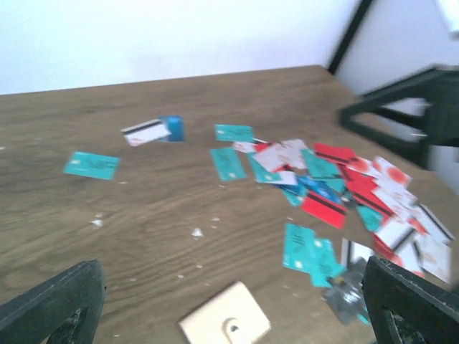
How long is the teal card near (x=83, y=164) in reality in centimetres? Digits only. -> 8.9
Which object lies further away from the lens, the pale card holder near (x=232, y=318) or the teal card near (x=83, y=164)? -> teal card
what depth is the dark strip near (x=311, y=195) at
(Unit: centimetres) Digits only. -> 57.6
